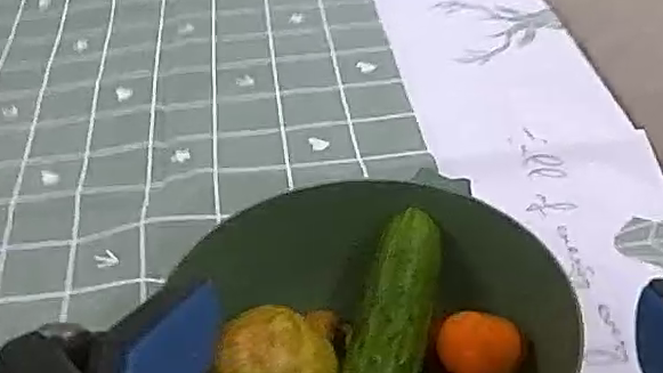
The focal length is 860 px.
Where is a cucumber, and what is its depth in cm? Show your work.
Pixel: (387, 346)
Edges: (356, 324), (427, 343)
Apparent size = √((427 - 356)² + (343 - 324)²) = 73 px
Real size ≈ 3.5 cm
Depth = focal length · real size / apparent size = 860 · 3.5 / 73 = 41.2 cm
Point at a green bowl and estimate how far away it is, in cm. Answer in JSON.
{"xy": [299, 248], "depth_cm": 44.4}
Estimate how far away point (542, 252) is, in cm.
40.4
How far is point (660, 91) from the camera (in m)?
0.664
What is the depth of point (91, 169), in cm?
57.2
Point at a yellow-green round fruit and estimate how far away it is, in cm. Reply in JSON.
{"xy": [273, 362], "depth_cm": 37.4}
